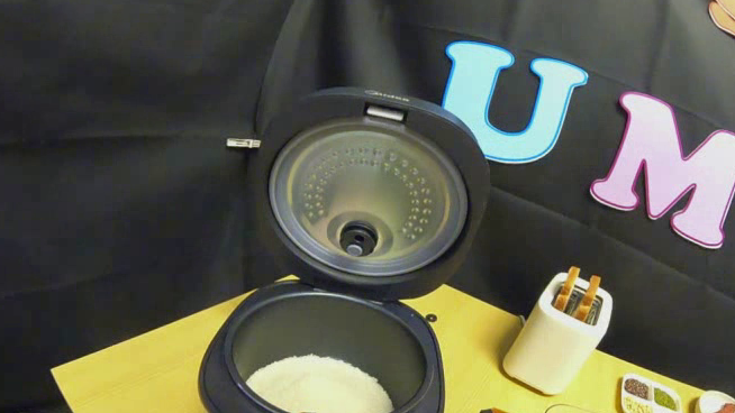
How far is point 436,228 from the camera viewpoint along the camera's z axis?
0.368 m

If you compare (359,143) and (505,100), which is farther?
(505,100)

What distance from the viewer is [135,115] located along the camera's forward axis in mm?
701

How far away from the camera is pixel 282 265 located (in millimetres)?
410

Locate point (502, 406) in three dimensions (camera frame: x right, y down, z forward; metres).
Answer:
(0.200, 0.336, 0.429)

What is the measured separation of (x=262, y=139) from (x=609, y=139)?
0.719 meters

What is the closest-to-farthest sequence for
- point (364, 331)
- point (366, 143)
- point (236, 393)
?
point (236, 393)
point (366, 143)
point (364, 331)

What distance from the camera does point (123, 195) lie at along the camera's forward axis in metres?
0.732

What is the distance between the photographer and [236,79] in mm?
900

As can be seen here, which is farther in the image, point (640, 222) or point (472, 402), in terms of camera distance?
point (640, 222)

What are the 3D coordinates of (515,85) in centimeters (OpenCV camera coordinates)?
(33.4, -33.3, 74.9)

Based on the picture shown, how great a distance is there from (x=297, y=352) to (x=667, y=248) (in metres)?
0.800

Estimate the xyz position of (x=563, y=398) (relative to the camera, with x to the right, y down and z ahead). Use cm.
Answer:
(32.5, 35.6, 44.9)

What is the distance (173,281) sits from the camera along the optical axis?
2.975ft

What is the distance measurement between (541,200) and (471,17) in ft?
1.824

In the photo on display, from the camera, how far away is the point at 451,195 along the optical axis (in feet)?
1.119

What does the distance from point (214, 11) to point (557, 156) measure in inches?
37.21

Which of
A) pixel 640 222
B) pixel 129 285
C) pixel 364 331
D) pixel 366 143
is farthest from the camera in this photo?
pixel 129 285

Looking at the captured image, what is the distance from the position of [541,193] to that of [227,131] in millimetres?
831

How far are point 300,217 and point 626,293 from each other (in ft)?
2.467

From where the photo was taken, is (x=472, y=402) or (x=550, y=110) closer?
(x=472, y=402)

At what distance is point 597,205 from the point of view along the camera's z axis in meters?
0.684

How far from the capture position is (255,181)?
361 mm
